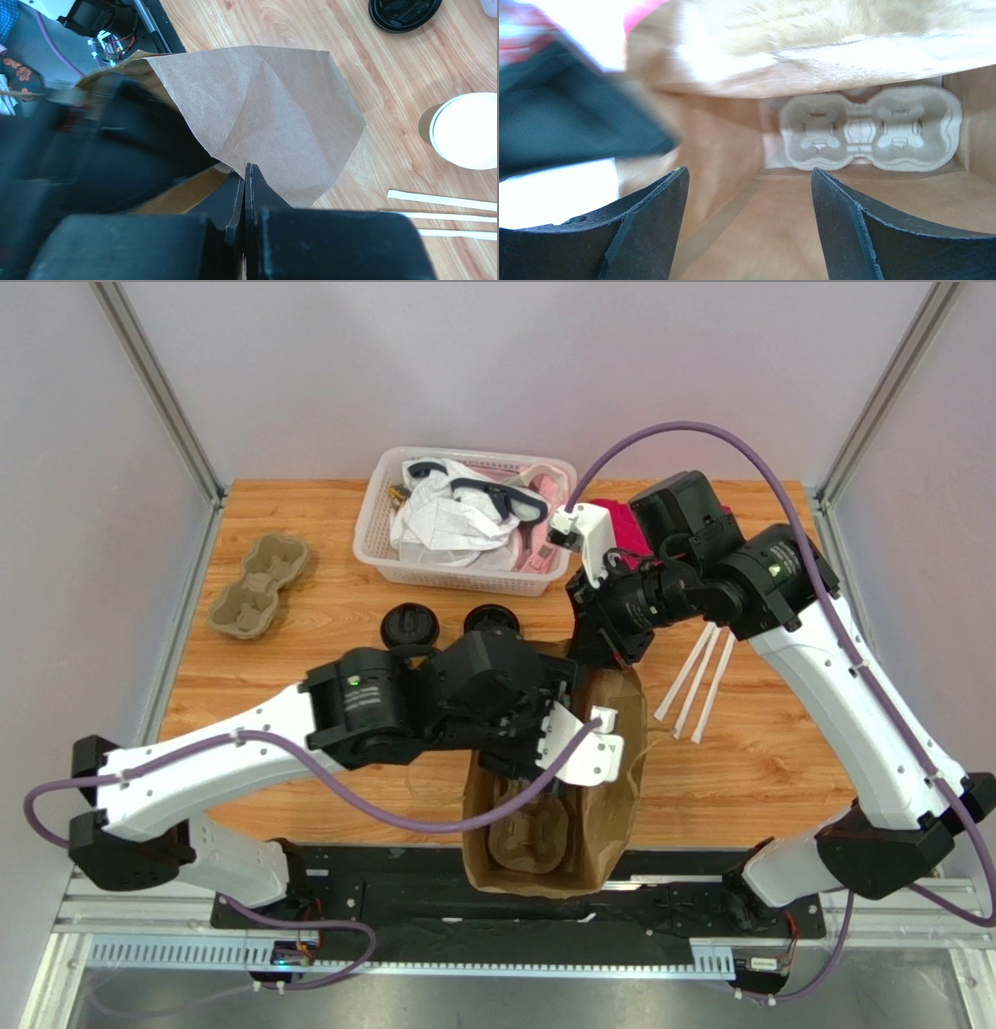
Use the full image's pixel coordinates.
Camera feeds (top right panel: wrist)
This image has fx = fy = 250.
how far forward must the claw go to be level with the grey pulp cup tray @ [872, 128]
around 17.9 centimetres
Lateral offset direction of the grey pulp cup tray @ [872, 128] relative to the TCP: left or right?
right
